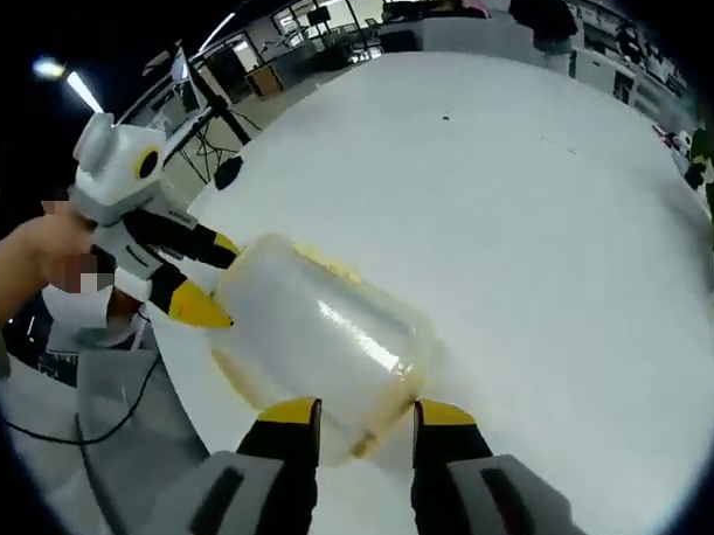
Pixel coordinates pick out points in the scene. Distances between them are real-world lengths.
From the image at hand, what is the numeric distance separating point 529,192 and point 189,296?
0.339 metres

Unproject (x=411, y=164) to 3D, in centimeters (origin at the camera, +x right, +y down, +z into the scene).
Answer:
(7.1, -13.7, 29.9)

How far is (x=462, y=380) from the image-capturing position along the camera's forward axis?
0.164m

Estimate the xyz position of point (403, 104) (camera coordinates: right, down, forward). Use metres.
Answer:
(0.088, -0.319, 0.397)

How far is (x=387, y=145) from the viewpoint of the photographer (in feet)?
1.107

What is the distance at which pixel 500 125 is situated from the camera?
29.0 cm

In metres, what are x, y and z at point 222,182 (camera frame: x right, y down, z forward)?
(-0.298, -0.191, 0.466)

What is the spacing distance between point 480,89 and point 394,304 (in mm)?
491

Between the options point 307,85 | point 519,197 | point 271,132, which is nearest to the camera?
point 519,197

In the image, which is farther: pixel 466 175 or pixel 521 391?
pixel 466 175

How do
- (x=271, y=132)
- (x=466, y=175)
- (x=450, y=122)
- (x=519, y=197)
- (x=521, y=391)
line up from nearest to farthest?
(x=521, y=391) → (x=519, y=197) → (x=466, y=175) → (x=450, y=122) → (x=271, y=132)

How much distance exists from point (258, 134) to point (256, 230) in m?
0.410

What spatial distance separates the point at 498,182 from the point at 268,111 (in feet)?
13.252

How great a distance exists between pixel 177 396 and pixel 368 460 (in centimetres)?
31.4

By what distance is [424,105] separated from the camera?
1.231 ft

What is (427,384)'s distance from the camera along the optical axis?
172mm

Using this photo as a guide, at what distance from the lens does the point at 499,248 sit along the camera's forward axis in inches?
8.08

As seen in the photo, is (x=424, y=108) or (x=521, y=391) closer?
(x=521, y=391)

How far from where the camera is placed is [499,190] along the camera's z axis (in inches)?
9.26

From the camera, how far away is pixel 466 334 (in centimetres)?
18.1

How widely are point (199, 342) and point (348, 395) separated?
234 mm

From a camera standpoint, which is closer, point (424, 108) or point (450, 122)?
point (450, 122)

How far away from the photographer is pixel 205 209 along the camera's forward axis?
0.459 meters
